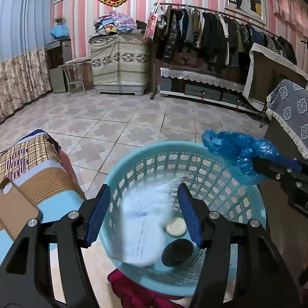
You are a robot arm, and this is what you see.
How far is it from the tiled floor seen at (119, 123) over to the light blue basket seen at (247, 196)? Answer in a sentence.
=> The straight-line distance between the tiled floor seen at (119, 123) and the light blue basket seen at (247, 196) is 1.23 m.
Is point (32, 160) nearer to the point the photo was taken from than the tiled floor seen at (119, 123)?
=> Yes
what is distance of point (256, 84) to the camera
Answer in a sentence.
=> The distance between the camera and point (256, 84) comes out to 1.30 m.
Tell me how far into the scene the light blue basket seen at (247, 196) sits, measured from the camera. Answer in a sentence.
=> The depth of the light blue basket seen at (247, 196) is 0.21 m.
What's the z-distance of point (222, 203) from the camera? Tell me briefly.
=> The depth of point (222, 203) is 0.27 m.
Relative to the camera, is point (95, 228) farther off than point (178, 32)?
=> No
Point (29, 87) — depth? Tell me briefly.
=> The range from the camera to point (29, 87) is 1.63 m.
